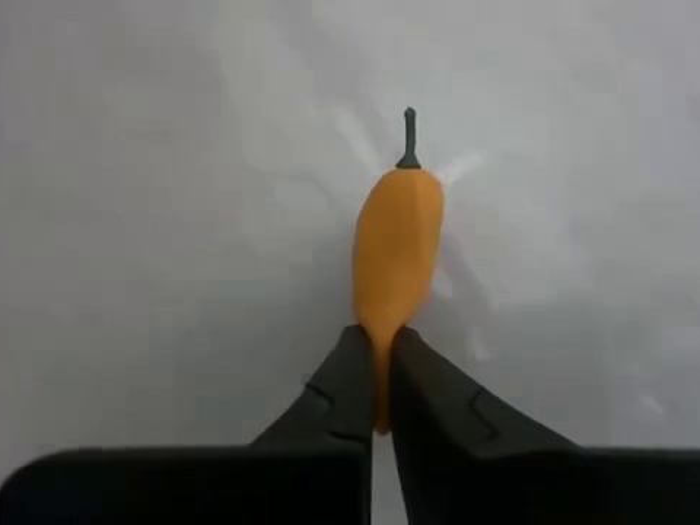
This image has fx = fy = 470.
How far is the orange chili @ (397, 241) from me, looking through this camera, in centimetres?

~11.0 centimetres

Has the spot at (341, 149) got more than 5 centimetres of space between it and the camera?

yes

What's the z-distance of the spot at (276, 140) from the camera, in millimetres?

~122 millimetres

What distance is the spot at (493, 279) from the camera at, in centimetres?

~12.1 centimetres

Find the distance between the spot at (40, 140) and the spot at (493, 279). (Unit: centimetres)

~12.5 centimetres

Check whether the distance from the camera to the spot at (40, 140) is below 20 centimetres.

yes

